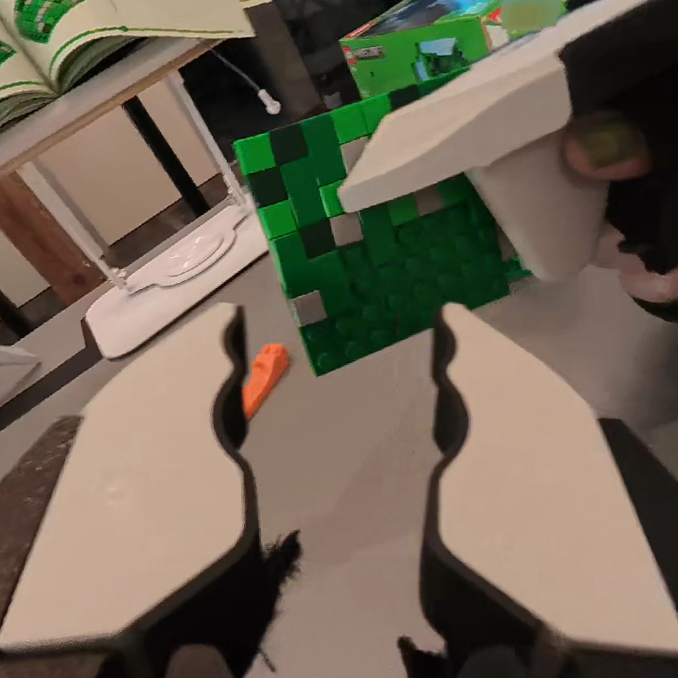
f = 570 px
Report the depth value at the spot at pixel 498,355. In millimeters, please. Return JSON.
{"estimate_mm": 107}
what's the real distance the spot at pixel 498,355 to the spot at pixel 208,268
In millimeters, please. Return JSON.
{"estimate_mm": 427}
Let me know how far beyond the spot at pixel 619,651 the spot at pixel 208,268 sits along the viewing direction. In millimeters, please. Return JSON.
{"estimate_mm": 443}
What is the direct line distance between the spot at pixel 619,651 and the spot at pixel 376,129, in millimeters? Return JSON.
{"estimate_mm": 118}
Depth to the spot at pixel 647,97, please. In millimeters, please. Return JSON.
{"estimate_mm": 132}
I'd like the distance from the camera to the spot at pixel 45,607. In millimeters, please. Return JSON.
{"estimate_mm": 64}
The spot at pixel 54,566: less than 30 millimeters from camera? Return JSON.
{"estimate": false}
